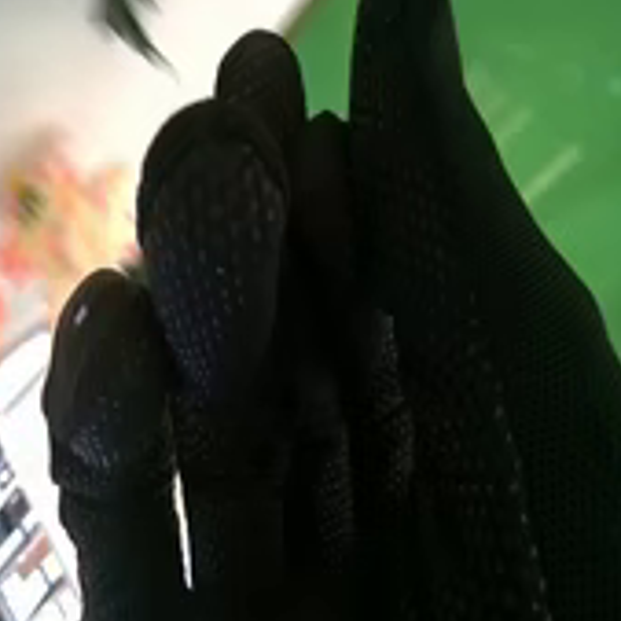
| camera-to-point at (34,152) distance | 160 mm |
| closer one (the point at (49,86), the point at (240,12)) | the point at (49,86) |
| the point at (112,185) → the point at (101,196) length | 10 mm |
